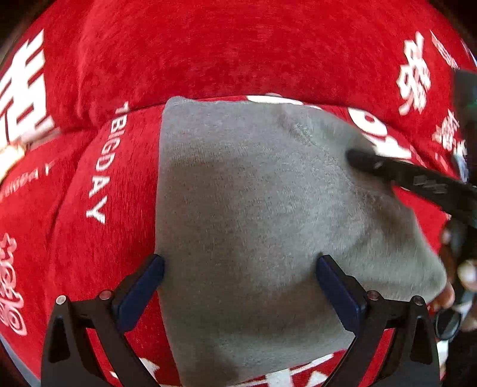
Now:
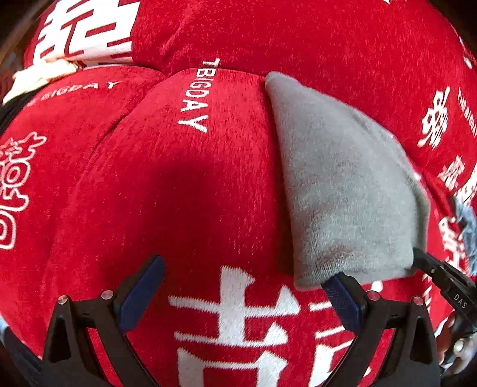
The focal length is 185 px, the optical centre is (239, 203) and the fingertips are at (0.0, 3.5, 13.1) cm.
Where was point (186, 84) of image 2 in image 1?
[100, 149]
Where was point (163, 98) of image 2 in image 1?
[82, 175]
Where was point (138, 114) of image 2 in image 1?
[67, 200]
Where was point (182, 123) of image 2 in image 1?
[88, 214]
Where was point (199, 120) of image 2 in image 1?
[100, 206]
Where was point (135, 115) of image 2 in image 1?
[66, 202]
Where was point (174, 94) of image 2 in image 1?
[89, 169]
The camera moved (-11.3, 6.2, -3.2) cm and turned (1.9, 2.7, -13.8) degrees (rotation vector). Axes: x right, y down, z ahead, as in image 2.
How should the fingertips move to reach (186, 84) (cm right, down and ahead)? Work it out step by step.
In image 1: (100, 149)
Lens distortion: too large to triangulate
Depth ≈ 23.8 cm
Right of the camera ≈ -8.4 cm
Down from the camera ≈ -18.7 cm
From the fingertips = (right, down, depth) - fingertips = (-8.4, -18.7, 23.8) - (0.0, 3.5, 13.1) = (-8.4, -22.2, 10.7) cm
Would closing now pinch that exact spot? no
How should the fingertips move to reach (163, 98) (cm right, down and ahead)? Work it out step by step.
In image 1: (82, 175)
Lens distortion: too large to triangulate
Depth ≈ 21.3 cm
Right of the camera ≈ -10.7 cm
Down from the camera ≈ -14.8 cm
From the fingertips = (right, down, depth) - fingertips = (-10.7, -14.8, 21.3) - (0.0, 3.5, 13.1) = (-10.7, -18.3, 8.2) cm
Would closing now pinch that exact spot? no
